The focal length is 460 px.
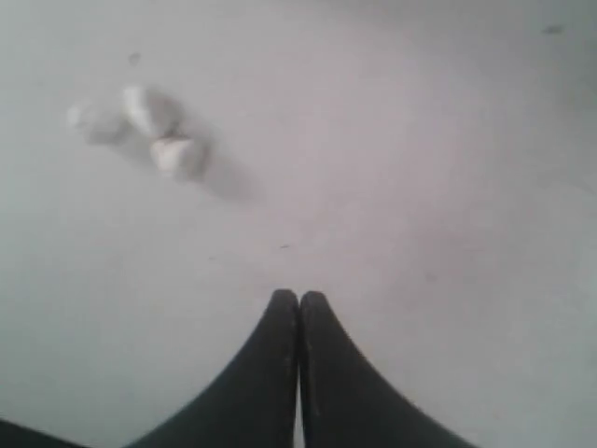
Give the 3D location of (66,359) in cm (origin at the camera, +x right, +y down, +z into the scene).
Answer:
(-12.2, 8.2, 24.6)

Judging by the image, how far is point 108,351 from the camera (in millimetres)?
248

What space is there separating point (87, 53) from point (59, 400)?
182mm

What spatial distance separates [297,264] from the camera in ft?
0.815

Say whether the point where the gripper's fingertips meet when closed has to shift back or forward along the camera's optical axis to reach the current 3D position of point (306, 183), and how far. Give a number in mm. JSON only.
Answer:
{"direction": "forward", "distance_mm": 120}

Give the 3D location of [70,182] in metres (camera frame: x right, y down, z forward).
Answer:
(-0.111, -0.011, 0.228)

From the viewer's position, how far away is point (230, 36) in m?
0.222

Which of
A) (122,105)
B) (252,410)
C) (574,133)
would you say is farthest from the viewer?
(574,133)

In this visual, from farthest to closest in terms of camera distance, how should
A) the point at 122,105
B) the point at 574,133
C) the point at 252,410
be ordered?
the point at 574,133 > the point at 122,105 > the point at 252,410

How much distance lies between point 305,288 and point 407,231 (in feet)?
0.209

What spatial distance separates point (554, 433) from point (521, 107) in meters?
0.201

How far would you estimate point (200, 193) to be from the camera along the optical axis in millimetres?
235

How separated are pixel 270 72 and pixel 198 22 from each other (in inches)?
1.59

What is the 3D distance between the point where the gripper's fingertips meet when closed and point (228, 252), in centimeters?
12.8

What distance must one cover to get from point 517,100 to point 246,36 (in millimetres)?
144

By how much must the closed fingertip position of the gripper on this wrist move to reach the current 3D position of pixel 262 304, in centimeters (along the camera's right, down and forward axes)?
(-1.8, 2.3, 13.1)

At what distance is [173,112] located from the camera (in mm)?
226

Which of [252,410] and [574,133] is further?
[574,133]

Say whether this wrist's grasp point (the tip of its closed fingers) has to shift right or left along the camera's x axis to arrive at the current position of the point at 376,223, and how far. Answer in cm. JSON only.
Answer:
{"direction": "right", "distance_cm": 4.3}

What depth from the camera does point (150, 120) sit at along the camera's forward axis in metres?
0.225

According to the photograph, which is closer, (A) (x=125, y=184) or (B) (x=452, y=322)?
(A) (x=125, y=184)

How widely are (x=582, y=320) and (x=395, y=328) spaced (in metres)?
0.111

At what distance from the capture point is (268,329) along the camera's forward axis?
0.095 m

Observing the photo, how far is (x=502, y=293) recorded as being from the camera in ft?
0.865

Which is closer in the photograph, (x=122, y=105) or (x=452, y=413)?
(x=122, y=105)

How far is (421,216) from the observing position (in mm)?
250

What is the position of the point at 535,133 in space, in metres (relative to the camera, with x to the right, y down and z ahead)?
(0.127, -0.038, 0.248)
